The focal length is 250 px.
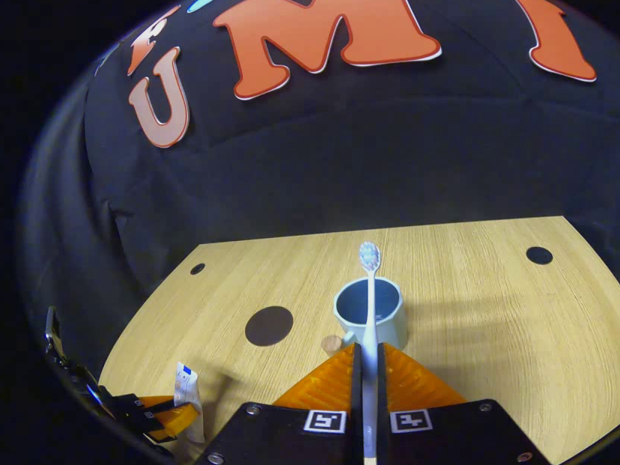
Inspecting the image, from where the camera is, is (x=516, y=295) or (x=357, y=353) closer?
(x=357, y=353)

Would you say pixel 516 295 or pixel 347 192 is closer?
pixel 516 295

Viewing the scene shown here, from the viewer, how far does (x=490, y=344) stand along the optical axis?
0.677ft

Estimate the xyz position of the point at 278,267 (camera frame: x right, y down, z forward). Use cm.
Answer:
(-6.8, 8.3, 52.7)

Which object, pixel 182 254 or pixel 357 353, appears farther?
pixel 182 254

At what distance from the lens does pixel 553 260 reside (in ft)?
0.861

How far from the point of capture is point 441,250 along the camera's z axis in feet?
1.294

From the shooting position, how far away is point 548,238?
30.4 centimetres

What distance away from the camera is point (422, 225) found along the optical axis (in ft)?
1.578

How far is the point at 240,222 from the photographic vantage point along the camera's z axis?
660 mm

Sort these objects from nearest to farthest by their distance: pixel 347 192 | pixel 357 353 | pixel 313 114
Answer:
pixel 357 353 → pixel 313 114 → pixel 347 192

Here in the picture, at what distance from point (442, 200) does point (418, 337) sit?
0.998 ft

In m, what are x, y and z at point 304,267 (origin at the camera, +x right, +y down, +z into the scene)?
(-0.012, 0.080, 0.498)

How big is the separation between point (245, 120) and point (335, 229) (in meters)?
0.341

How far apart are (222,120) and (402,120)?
359 millimetres

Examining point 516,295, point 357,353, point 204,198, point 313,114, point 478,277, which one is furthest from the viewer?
point 204,198

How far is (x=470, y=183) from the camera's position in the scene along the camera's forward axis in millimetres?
382

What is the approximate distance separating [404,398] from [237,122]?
540mm

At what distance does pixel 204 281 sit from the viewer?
0.585 m

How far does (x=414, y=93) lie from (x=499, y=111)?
0.145 metres

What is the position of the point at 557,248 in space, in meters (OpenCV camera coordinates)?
(0.438, 0.016, 0.276)

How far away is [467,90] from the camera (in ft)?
0.882

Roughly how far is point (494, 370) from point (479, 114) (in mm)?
423
